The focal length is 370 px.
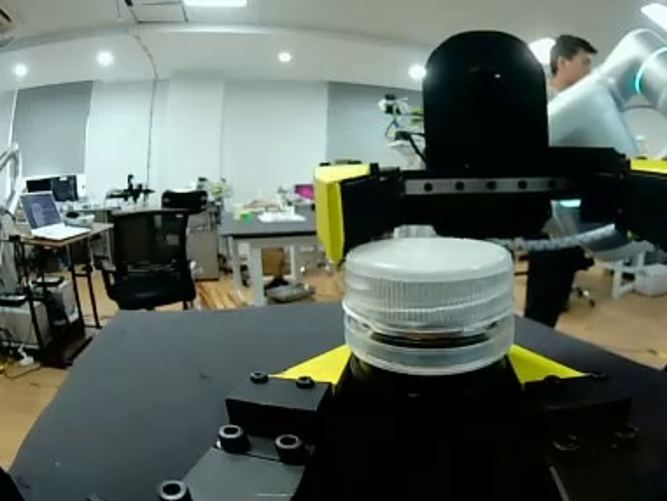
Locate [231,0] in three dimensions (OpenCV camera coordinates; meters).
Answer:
(-0.800, -1.633, 2.064)

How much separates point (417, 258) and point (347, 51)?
330.1 centimetres

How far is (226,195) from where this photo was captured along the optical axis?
11.090 ft

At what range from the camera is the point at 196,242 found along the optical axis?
3.099 metres

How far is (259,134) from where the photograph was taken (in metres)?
3.597

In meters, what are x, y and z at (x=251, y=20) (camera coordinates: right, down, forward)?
(-0.721, -1.686, 2.391)

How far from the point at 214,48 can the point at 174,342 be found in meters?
2.932

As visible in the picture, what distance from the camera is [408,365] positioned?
0.080 m

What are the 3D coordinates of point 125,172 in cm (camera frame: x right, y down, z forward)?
(-214.5, -67.9, 327.0)

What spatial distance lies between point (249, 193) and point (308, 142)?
81.4cm

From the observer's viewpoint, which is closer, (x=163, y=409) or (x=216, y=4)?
(x=163, y=409)

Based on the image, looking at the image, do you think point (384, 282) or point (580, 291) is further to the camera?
point (580, 291)

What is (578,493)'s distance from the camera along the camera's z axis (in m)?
0.045

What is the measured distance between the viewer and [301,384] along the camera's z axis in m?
0.086

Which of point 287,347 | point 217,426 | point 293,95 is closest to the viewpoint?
point 217,426

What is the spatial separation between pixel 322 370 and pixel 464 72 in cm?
16.4

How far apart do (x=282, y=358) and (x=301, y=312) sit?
174 mm

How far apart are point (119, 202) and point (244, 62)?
1.666 meters

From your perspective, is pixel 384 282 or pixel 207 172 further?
pixel 207 172

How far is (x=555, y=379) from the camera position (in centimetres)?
7.4

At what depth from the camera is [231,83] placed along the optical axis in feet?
11.243

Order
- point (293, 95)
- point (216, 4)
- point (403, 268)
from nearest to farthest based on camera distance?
1. point (403, 268)
2. point (216, 4)
3. point (293, 95)

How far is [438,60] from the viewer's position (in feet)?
0.588
